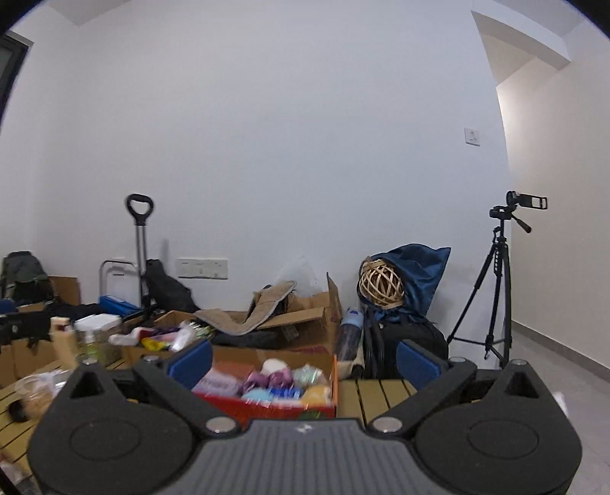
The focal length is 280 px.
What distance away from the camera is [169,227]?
3.968 feet

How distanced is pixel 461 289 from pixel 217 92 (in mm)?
1498

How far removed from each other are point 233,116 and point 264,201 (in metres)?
0.45

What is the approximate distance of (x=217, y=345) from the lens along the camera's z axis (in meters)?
0.68

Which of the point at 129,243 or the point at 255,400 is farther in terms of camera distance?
the point at 129,243

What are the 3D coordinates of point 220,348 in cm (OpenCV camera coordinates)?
(-21.5, 18.6, 67.4)

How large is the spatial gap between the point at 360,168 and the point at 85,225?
1479 mm

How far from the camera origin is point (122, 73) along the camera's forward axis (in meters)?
1.09

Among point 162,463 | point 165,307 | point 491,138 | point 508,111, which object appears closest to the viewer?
point 162,463

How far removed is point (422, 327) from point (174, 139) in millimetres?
1359

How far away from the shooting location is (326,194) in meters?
1.17

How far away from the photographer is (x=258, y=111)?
1128 mm

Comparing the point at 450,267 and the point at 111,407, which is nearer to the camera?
the point at 111,407

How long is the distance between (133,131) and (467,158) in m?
1.69

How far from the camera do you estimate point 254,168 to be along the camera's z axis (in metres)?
1.16

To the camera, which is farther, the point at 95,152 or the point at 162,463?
the point at 95,152

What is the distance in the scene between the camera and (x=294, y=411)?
0.43 meters

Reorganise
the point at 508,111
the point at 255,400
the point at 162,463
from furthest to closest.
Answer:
1. the point at 508,111
2. the point at 255,400
3. the point at 162,463

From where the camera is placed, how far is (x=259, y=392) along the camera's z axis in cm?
48.9

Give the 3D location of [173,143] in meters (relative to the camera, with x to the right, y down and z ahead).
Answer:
(-0.641, -0.635, 1.155)

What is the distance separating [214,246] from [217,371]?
721 millimetres

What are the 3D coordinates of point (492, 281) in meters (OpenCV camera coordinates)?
(0.910, 0.031, 1.177)

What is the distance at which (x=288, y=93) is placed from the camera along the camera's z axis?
1.11 m
